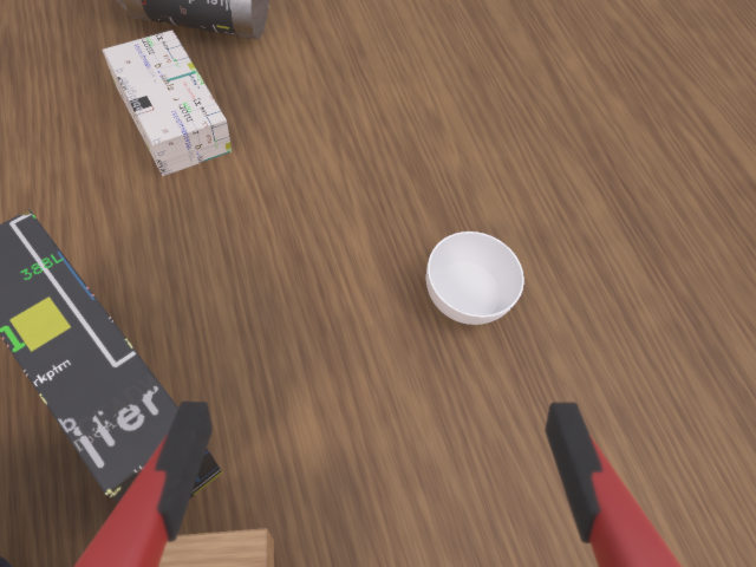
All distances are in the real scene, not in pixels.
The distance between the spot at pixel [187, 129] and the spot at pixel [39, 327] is 19cm.
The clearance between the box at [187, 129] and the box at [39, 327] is 10cm.
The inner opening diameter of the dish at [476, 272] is 6cm.
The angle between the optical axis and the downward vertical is 29°.
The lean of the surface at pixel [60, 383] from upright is 90°.
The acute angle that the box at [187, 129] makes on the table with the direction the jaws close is 59°.
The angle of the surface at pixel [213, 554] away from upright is 90°.
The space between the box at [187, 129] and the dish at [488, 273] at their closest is 17cm.
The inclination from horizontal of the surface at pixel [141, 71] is 0°.
